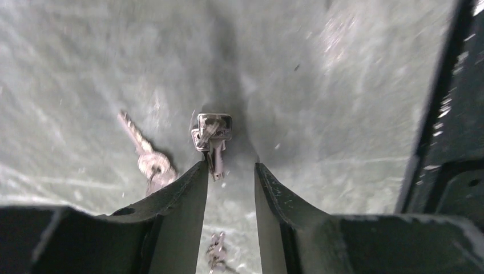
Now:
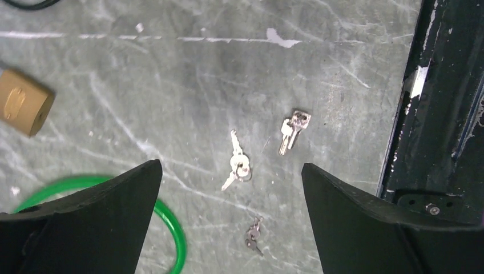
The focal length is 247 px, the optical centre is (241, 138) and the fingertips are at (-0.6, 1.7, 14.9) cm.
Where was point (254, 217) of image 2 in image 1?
[210, 234]
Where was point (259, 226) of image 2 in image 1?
[221, 245]
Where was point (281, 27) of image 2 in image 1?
out of view
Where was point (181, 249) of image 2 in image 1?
out of view
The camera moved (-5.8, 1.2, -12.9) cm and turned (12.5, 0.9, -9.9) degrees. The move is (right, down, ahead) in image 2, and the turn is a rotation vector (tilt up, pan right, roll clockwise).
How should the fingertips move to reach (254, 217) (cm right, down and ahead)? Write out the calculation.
Match in image 1: (210, 234)
Lens distortion: small
Without the rotation = (210, 234) rotated by (-12.5, -0.9, 9.9) degrees = (179, 295)
Disparity in y = 295 - 217 = 78 px
Pixels from centre = 295 - 138 = 157 px
Depth = (focal length * move down - pixels from centre * move ahead) / disparity = (247 * 1.2 - 157 * (-12.9)) / 78 = (296.4 - (-2025.3)) / 78 = 2321.7 / 78 = 29.8 cm
Right of the camera = (x - centre x) * depth / focal length = (254 - 241) * 29.8 / 247 = 1.6 cm
Down from the camera = (y - centre y) * depth / focal length = (217 - 138) * 29.8 / 247 = 9.5 cm
From the fingertips = (right, down, depth) - fingertips = (1.6, 9.5, 29.8) - (-0.6, 1.7, 14.9) = (2.2, 7.8, 14.9) cm
Between the fingers? no
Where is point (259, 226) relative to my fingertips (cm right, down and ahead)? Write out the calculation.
Match in image 1: (221, 245)
Lens distortion: small
Without the rotation = (221, 245) rotated by (-12.5, -0.9, 9.9) degrees = (189, 311)
Disparity in y = 311 - 226 = 85 px
Pixels from centre = 311 - 138 = 173 px
Depth = (focal length * move down - pixels from centre * move ahead) / disparity = (247 * 1.2 - 173 * (-12.9)) / 85 = (296.4 - (-2231.7)) / 85 = 2528.1 / 85 = 29.7 cm
Right of the camera = (x - centre x) * depth / focal length = (259 - 241) * 29.7 / 247 = 2.2 cm
Down from the camera = (y - centre y) * depth / focal length = (226 - 138) * 29.7 / 247 = 10.6 cm
From the fingertips = (right, down, depth) - fingertips = (2.2, 10.6, 29.7) - (-0.6, 1.7, 14.9) = (2.8, 8.9, 14.8) cm
Between the fingers? no
